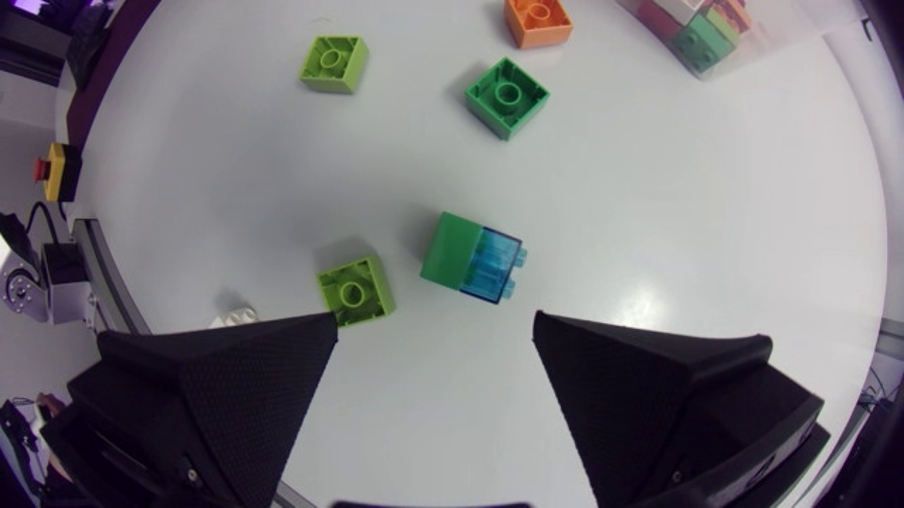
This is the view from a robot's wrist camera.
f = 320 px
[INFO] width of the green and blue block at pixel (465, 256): 38 millimetres
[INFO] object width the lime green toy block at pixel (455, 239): 19 millimetres
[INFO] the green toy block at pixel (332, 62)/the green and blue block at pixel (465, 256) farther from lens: the green toy block
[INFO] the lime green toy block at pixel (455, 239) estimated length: 30 millimetres
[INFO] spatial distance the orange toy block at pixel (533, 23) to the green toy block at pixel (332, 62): 123 millimetres
